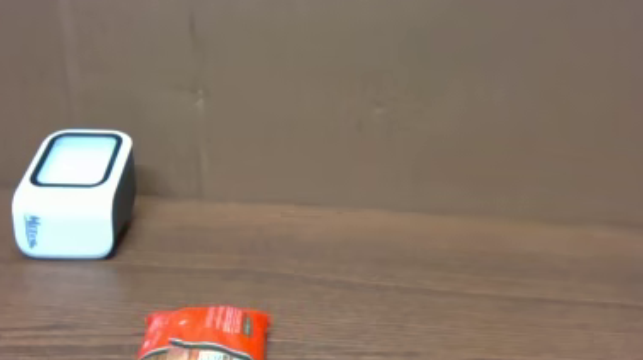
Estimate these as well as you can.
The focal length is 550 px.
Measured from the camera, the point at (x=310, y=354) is 38.9 cm away.
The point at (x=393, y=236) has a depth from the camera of 57.2 cm.
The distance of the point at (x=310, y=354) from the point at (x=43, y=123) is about 44.2 cm.
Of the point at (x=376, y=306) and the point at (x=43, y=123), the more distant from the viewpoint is the point at (x=43, y=123).
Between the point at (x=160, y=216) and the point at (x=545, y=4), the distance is 44.7 cm.
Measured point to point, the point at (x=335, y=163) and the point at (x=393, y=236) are 10.9 cm apart.
